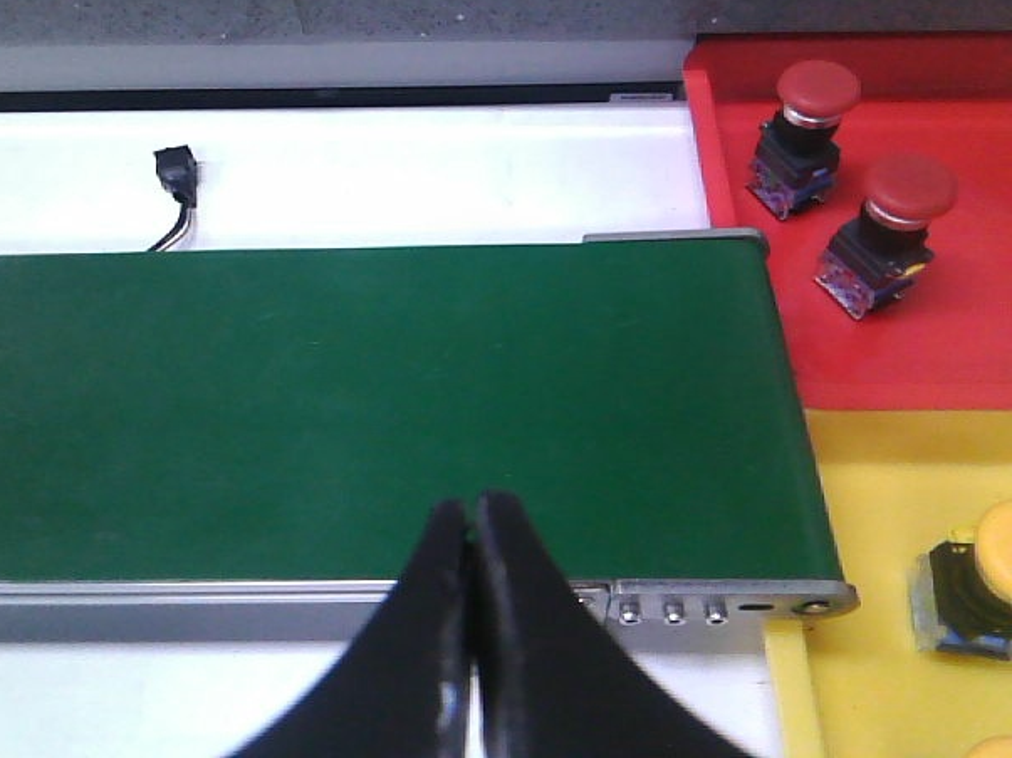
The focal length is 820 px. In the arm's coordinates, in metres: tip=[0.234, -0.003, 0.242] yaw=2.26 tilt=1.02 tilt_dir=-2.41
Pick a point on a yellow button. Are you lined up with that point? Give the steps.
Yellow button: at (996, 527)
Going straight down, the gripper lands: below the picture
Error right in the picture: about 0.155 m
Error up in the picture: about 0.070 m
Picture right, in the arm's axes = (cos(yaw), sin(yaw)) = (cos(2.26), sin(2.26)) = (-0.636, 0.772)
Picture up, in the arm's axes = (-sin(yaw), cos(yaw)) = (-0.772, -0.636)
Move = error right * picture right + error up * picture up = 0.155 * (-0.636, 0.772) + 0.070 * (-0.772, -0.636) = (-0.153, 0.075) m
Goal = tip + move = (0.234, -0.003) + (-0.153, 0.075) = (0.081, 0.072) m
Length of the move = sqrt((-0.153)^2 + 0.075^2) = 0.170 m
Lined up (within 0.02 m)? 0.170 >= 0.02, so no
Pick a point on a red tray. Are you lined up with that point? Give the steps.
Red tray: at (935, 351)
Going straight down, the gripper lands: below the picture
Error right in the picture: about 0.198 m
Error up in the picture: about 0.189 m
Picture right, in the arm's axes = (cos(yaw), sin(yaw)) = (cos(2.26), sin(2.26)) = (-0.636, 0.772)
Picture up, in the arm's axes = (-sin(yaw), cos(yaw)) = (-0.772, -0.636)
Move = error right * picture right + error up * picture up = 0.198 * (-0.636, 0.772) + 0.189 * (-0.772, -0.636) = (-0.272, 0.033) m
Goal = tip + move = (0.234, -0.003) + (-0.272, 0.033) = (-0.038, 0.030) m
Length of the move = sqrt((-0.272)^2 + 0.033^2) = 0.274 m
Lined up (within 0.02 m)? 0.274 >= 0.02, so no
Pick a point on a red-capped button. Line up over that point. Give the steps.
Red-capped button: at (819, 88)
Going straight down, the gripper lands: below the picture
Error right in the picture: about 0.153 m
Error up in the picture: about 0.290 m
Picture right, in the arm's axes = (cos(yaw), sin(yaw)) = (cos(2.26), sin(2.26)) = (-0.636, 0.772)
Picture up, in the arm's axes = (-sin(yaw), cos(yaw)) = (-0.772, -0.636)
Move = error right * picture right + error up * picture up = 0.153 * (-0.636, 0.772) + 0.290 * (-0.772, -0.636) = (-0.321, -0.066) m
Goal = tip + move = (0.234, -0.003) + (-0.321, -0.066) = (-0.087, -0.069) m
Length of the move = sqrt((-0.321)^2 + (-0.066)^2) = 0.328 m
Lined up before the move (within 0.02 m)? 0.328 >= 0.02, so no
